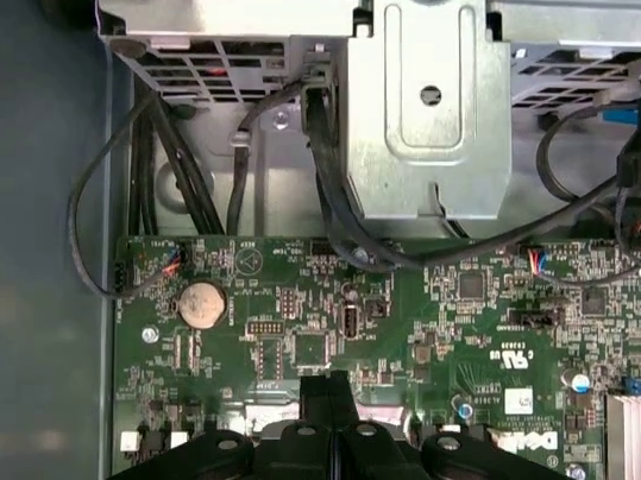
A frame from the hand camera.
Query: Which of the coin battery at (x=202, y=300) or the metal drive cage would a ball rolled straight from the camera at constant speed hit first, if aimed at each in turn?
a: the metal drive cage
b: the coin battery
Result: a
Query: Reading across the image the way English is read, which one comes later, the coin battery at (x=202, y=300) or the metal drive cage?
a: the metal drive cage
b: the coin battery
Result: a
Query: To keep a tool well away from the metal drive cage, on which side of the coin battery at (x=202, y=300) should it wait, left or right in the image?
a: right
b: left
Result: b
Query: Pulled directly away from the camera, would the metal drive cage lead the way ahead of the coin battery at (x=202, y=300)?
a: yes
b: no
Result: b
